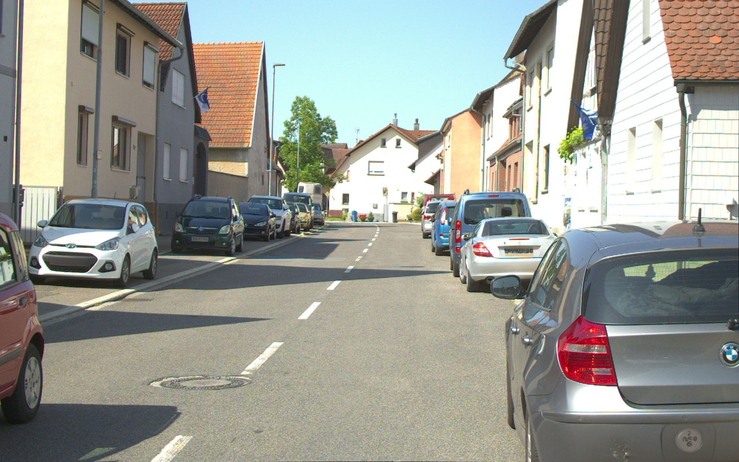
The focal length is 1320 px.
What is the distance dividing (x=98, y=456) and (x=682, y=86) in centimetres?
1454

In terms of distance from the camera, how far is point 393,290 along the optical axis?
23.4m

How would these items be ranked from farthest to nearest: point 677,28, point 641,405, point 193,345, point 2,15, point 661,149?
point 2,15
point 661,149
point 677,28
point 193,345
point 641,405

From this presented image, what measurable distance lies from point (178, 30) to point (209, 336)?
35.6 metres

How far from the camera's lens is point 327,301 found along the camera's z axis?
20.5 metres

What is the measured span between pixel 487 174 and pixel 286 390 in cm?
6676

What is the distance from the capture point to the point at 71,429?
9.13 meters

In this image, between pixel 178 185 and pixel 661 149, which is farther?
pixel 178 185

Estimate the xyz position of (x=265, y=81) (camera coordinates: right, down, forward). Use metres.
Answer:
(-6.08, -8.53, 78.46)

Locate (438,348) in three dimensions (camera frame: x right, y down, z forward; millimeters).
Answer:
(778, 1313, 14326)

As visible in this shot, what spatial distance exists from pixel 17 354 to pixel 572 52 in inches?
1192

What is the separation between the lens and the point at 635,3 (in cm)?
2481

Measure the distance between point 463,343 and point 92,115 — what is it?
23137mm

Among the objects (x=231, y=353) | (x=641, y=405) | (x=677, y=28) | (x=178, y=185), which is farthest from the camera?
(x=178, y=185)

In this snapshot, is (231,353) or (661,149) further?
(661,149)

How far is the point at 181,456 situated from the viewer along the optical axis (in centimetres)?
814

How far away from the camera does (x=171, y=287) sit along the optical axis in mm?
23860

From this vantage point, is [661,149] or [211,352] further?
[661,149]

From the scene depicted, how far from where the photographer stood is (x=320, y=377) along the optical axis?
1169cm

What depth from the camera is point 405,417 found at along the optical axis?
9662 millimetres

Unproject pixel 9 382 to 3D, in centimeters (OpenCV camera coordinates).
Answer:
(-229, 99, 844)

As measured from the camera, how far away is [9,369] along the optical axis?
27.4ft

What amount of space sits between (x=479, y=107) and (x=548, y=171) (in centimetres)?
3400
